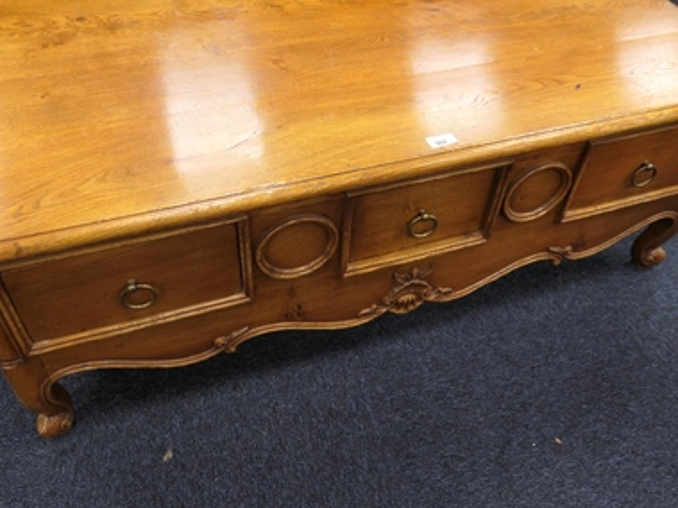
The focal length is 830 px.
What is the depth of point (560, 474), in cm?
149.2
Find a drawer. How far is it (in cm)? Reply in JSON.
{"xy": [127, 283], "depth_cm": 126.1}
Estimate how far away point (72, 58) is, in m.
1.369
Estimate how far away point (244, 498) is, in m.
1.445
